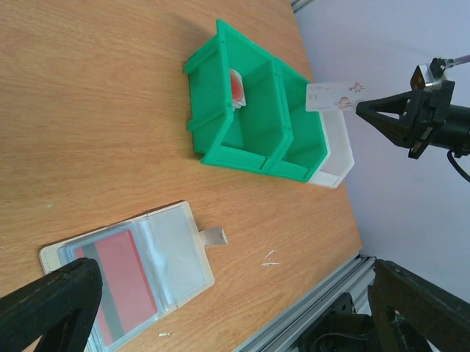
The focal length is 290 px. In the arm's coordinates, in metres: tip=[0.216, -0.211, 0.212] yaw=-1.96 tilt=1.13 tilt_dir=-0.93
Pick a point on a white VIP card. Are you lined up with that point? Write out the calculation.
White VIP card: at (338, 95)
Where the gripper would land if lowered vertically: (44, 290)
Offset right in the picture ≈ 0.282 m
Offset up in the picture ≈ 0.281 m
Picture right, in the arm's axes = (cos(yaw), sin(yaw)) = (cos(-1.96), sin(-1.96)) = (-0.379, -0.925)
Picture up, in the arm's axes = (-sin(yaw), cos(yaw)) = (0.925, -0.379)
Move = offset right · picture right + offset up · picture up = 0.282 · (-0.379, -0.925) + 0.281 · (0.925, -0.379) = (0.153, -0.367) m
Goal = tip + move = (0.216, -0.211) + (0.153, -0.367) = (0.369, -0.578) m
Distance to move = √(0.153² + (-0.367)²) = 0.398 m
Lined up (within 0.02 m)? 0.398 ≥ 0.02, so no
